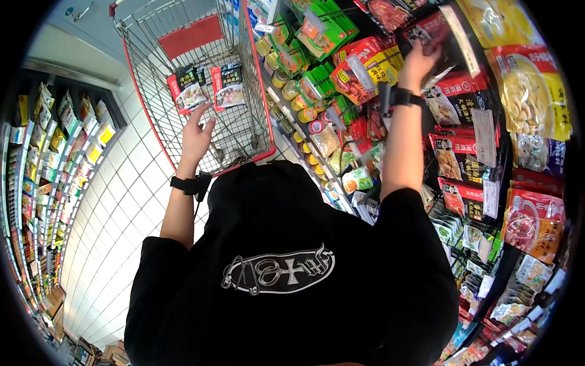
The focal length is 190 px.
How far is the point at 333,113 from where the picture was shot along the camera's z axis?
2.263ft

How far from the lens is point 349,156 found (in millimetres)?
1032

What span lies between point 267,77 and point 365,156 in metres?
0.719

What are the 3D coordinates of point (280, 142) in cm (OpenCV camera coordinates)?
(-9.5, -31.6, 145.3)

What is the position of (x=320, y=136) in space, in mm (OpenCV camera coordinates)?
(152, -254, 1019)

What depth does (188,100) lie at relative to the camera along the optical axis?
73.5 centimetres

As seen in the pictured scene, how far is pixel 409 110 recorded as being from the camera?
11.90 inches

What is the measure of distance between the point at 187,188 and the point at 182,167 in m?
0.045

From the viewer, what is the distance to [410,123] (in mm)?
307

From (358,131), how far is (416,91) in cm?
49.3

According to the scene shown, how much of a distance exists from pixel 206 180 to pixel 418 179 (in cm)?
46.0

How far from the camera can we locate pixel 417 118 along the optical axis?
0.303 metres

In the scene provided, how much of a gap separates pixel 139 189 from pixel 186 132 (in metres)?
1.327

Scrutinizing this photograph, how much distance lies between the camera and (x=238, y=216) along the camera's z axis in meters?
0.311

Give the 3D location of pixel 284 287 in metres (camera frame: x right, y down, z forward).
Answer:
(-0.009, 0.117, 0.190)

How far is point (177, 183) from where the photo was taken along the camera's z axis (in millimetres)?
344

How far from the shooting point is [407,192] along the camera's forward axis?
312 millimetres
